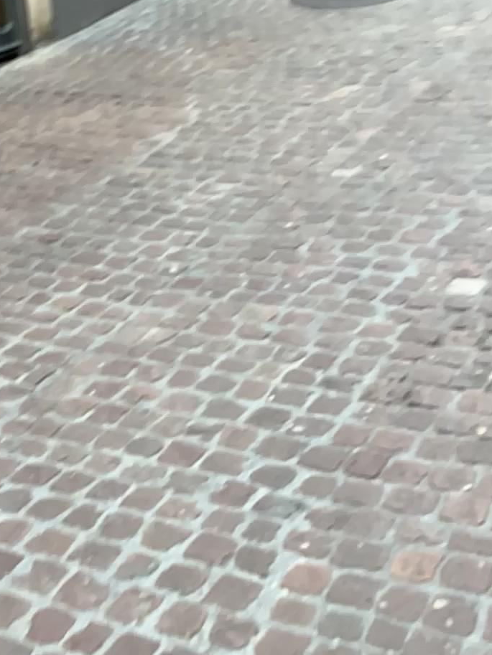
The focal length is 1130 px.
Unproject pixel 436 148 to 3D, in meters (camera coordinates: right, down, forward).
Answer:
(0.73, -0.69, 4.46)

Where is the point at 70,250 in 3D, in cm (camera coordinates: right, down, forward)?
(-61, -27, 391)

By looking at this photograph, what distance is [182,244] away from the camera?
3862 mm

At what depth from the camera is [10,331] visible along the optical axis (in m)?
3.36

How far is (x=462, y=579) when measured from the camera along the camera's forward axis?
218cm

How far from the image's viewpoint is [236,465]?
2606mm

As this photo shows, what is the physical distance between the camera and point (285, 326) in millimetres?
3243

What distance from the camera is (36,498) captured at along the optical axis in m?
2.54

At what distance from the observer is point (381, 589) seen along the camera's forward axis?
217cm

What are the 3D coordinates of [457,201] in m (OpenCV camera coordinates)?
(0.72, -0.43, 3.95)

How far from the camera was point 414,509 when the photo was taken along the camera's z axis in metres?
2.40

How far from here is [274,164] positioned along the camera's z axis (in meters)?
4.49
